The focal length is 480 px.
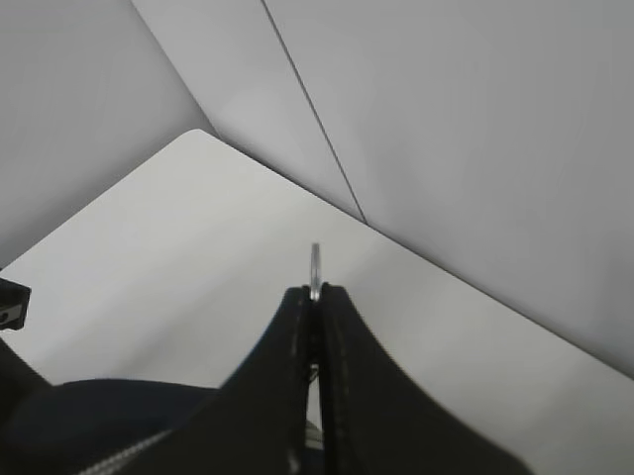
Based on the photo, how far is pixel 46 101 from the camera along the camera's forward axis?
0.679 metres

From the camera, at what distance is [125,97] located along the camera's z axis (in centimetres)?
73.1

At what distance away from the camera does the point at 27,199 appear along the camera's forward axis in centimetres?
73.0

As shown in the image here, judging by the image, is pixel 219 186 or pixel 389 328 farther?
pixel 219 186

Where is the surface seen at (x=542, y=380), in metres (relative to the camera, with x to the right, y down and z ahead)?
(0.132, 0.096, 0.291)

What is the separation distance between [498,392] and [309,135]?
0.834 feet

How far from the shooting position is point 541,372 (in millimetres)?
294

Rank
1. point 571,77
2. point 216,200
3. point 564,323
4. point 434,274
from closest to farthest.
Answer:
1. point 571,77
2. point 564,323
3. point 434,274
4. point 216,200

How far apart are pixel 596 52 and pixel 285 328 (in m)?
0.139

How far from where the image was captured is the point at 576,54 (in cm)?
16.7

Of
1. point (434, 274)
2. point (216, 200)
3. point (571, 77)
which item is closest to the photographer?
point (571, 77)

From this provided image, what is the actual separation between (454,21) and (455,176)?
102 mm

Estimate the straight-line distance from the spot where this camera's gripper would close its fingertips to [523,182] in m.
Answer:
0.159

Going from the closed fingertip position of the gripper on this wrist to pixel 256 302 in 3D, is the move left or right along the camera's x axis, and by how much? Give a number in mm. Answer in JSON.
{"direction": "left", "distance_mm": 56}

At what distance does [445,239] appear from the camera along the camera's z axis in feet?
1.153

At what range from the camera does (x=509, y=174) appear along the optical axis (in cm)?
24.1

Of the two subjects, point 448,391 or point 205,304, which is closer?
point 448,391

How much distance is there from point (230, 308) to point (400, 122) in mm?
249

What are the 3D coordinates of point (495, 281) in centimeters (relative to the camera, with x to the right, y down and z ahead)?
(12.0, 4.3, 33.3)

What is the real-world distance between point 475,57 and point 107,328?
1.463 ft

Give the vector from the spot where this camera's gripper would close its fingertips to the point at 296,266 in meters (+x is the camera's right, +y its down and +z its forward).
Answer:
(-0.020, 0.019, 0.332)

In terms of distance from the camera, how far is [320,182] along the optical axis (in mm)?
504

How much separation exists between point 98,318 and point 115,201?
0.774 feet

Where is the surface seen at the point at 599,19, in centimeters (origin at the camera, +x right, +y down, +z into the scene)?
(8.7, -6.2, 15.2)

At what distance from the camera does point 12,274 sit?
0.673 m

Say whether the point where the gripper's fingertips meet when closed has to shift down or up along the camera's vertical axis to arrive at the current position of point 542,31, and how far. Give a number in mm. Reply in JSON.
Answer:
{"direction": "up", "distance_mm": 91}

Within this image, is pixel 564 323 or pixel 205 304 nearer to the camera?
pixel 564 323
